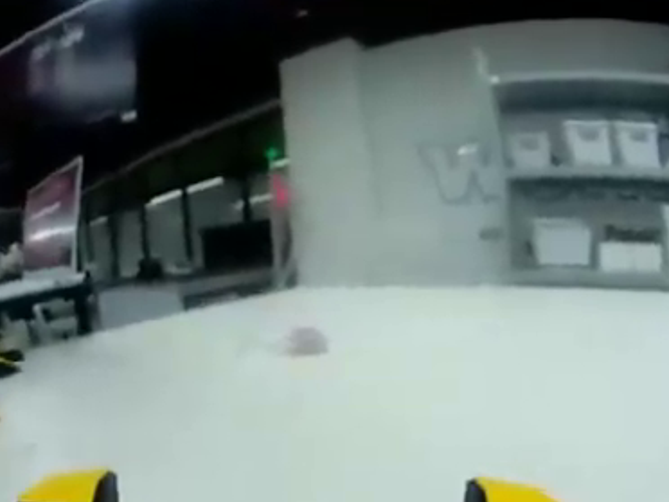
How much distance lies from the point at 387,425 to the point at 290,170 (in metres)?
2.986

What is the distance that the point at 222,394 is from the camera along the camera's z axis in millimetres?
355

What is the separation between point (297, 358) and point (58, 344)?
20.19 inches

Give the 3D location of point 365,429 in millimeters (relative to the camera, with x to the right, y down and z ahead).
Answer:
(28, 137, 273)

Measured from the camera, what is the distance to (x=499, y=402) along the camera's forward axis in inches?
11.80

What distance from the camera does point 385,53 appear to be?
2966 mm

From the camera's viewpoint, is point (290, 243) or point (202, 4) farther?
point (290, 243)

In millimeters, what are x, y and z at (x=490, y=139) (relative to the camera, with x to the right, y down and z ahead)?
(1196, -871, 2667)

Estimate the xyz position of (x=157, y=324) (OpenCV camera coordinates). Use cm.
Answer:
(-39.1, 15.8, 76.9)

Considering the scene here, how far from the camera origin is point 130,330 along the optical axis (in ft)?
2.344

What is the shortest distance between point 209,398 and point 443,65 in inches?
123.37

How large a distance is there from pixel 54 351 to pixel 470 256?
2.679 metres

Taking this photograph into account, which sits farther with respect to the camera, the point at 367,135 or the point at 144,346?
the point at 367,135

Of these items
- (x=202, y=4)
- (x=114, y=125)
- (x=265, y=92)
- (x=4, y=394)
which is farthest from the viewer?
(x=265, y=92)

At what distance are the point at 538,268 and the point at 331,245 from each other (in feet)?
5.097

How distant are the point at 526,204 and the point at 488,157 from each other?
44.7cm

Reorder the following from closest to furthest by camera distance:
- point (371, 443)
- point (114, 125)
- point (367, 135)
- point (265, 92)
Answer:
point (371, 443) → point (114, 125) → point (367, 135) → point (265, 92)

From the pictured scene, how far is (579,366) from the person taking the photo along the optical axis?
35.8 cm

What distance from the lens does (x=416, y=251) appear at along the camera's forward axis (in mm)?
2908

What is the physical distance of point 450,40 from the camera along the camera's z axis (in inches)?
107.95

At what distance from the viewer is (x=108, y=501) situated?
3.00 inches

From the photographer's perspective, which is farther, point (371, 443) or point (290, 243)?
point (290, 243)

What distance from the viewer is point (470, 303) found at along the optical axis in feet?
2.713
